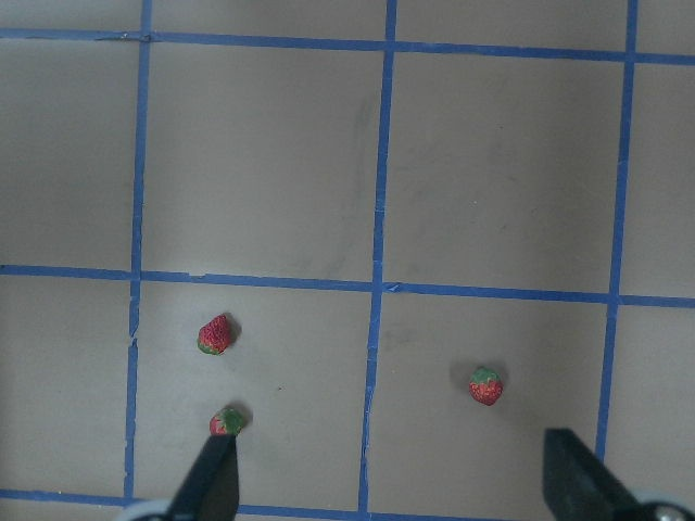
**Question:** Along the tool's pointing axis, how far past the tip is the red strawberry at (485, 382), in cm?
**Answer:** 31.4

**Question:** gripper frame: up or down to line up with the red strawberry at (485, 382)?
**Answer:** down

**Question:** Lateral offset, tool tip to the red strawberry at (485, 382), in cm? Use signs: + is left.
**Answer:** -11.5

